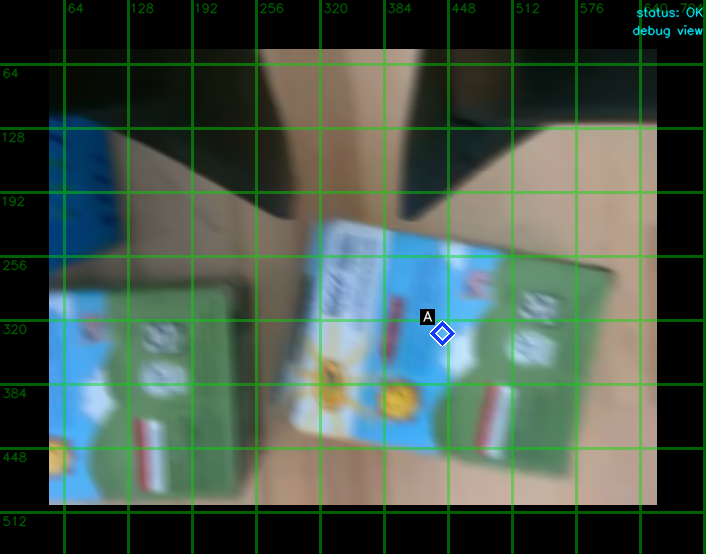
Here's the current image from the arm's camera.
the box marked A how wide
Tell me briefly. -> My estimate is 10 centimeters.
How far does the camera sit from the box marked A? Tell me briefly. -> Depth: 14 centimeters.
